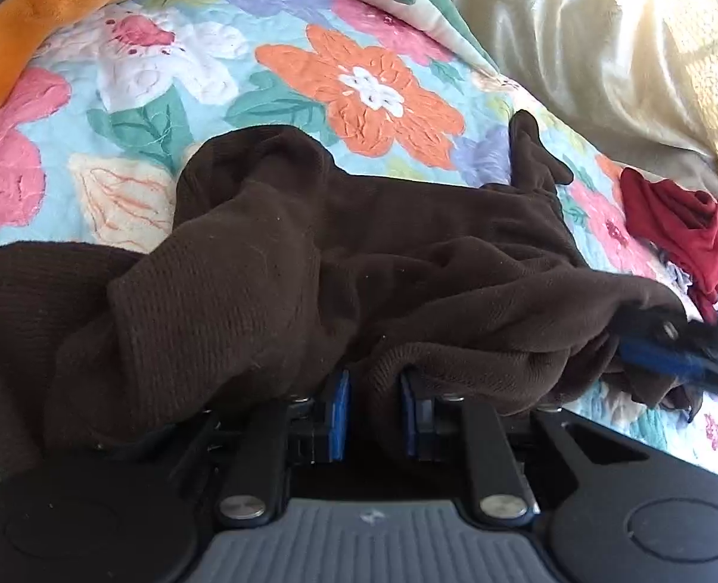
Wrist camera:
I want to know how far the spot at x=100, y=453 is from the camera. About 6.9 centimeters
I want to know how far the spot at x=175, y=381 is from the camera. About 8.6 centimeters
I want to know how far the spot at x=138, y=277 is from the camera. About 8.8 centimeters
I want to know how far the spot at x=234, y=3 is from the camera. About 29.3 centimeters
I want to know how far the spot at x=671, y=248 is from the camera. About 48.5 centimeters
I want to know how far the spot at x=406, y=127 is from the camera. About 32.5 centimeters
